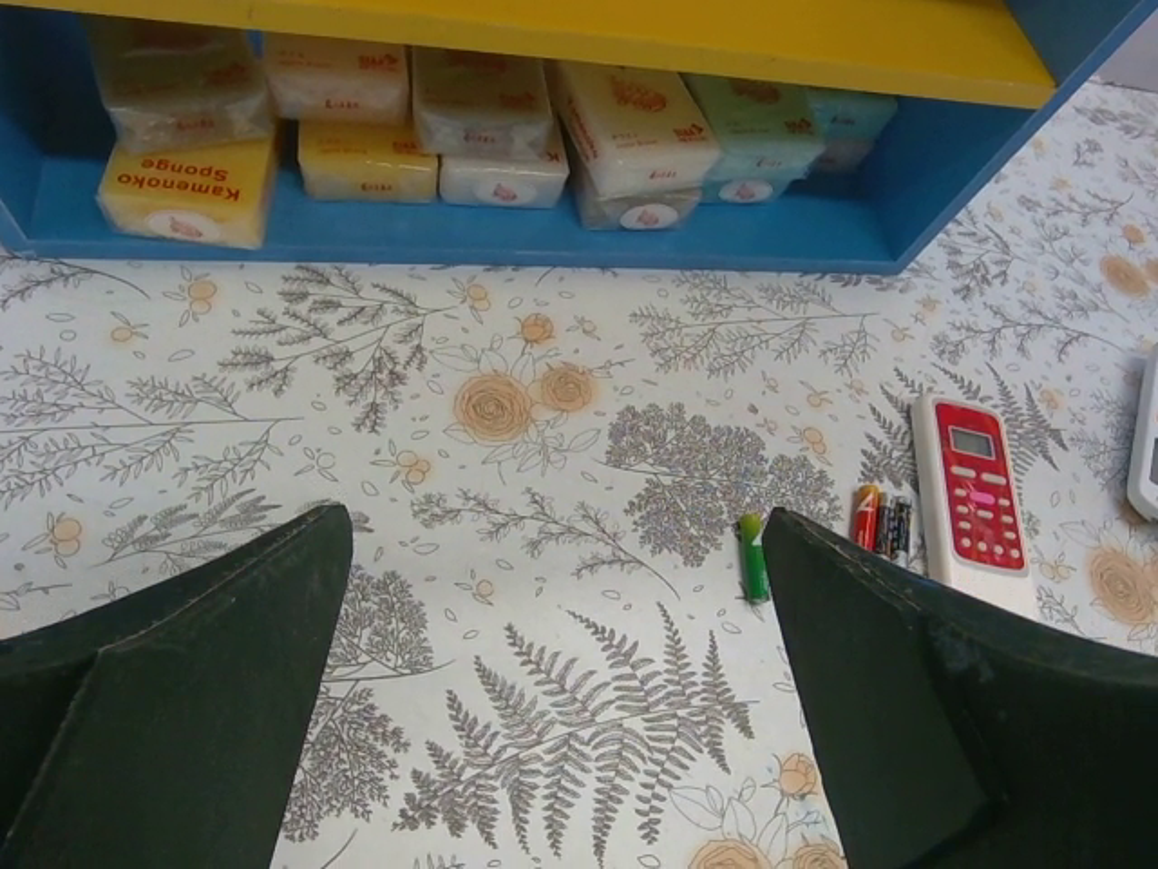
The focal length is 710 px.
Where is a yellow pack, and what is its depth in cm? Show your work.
Location: (203, 194)
Endpoints: (186, 151), (186, 239)
Apparent size = 239 - 151 = 88 px
Physical size ~ 4.2 cm
Depth = focal length * physical size / apparent size = 710 * 4.2 / 88 = 33.9 cm
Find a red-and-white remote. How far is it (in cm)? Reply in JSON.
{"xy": [970, 516], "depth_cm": 37.3}
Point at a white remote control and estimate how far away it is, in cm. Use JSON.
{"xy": [1144, 460], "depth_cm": 41.6}
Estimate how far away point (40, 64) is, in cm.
35.8
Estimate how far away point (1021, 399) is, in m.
0.444
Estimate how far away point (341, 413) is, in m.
0.340
